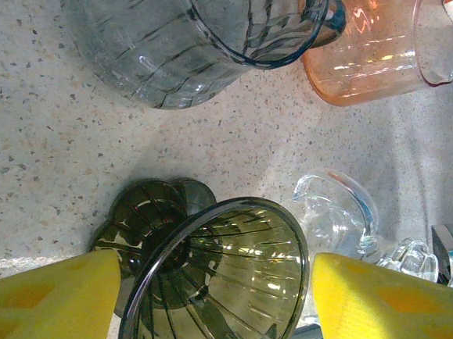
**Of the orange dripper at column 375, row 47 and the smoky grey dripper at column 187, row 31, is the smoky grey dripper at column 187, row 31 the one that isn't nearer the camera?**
no

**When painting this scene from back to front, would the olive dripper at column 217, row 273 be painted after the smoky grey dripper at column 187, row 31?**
no

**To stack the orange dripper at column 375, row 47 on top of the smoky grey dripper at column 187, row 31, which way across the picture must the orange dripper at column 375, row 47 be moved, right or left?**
left

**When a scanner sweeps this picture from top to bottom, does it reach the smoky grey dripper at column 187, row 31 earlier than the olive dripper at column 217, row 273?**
yes

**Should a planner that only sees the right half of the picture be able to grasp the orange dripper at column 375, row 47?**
yes

